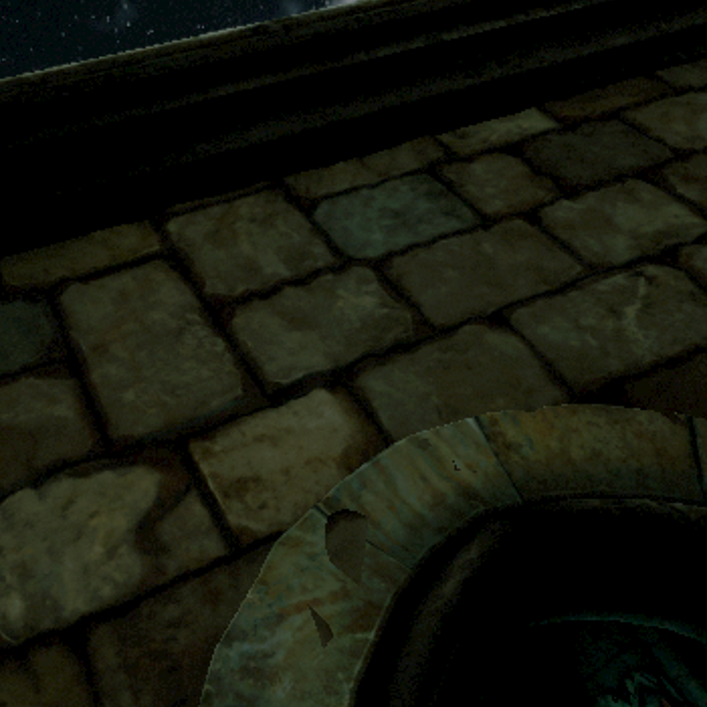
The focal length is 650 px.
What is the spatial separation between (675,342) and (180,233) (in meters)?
1.18

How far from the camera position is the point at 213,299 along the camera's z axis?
4.98ft

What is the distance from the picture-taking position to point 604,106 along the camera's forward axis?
229cm

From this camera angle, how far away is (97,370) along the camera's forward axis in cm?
132

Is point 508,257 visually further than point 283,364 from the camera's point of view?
Yes

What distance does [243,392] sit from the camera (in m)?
1.32

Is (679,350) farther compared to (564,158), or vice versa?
(564,158)

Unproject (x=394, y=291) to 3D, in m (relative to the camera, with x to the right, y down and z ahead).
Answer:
(0.08, -0.14, 1.60)

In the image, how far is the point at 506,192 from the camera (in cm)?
191

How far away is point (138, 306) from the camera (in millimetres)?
1482

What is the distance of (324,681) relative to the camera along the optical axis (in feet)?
3.02

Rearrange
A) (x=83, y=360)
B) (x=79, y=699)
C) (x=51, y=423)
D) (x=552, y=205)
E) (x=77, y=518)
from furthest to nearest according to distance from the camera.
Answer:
1. (x=552, y=205)
2. (x=83, y=360)
3. (x=51, y=423)
4. (x=77, y=518)
5. (x=79, y=699)

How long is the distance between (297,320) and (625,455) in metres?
0.71

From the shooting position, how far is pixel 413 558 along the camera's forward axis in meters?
1.09

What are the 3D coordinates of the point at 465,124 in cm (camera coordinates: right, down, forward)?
(32, -69, 218)

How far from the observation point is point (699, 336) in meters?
1.56

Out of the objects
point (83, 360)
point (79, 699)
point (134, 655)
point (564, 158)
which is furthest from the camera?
point (564, 158)

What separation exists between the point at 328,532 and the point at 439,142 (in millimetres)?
1391

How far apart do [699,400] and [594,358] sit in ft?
0.67

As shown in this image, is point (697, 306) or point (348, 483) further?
point (697, 306)

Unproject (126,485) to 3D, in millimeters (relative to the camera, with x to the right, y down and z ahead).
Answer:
(-422, 244, 1123)

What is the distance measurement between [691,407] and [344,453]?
692mm

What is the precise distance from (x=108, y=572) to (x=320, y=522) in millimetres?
376
